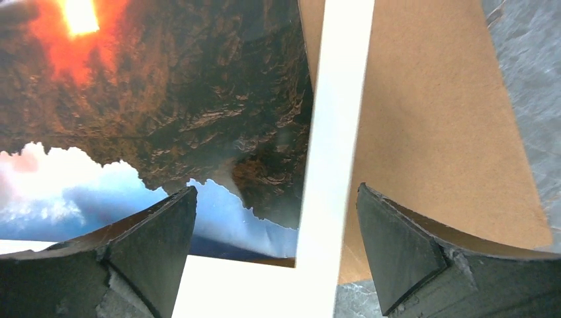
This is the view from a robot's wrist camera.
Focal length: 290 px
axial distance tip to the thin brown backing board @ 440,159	1.5 centimeters
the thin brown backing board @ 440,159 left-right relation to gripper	Right
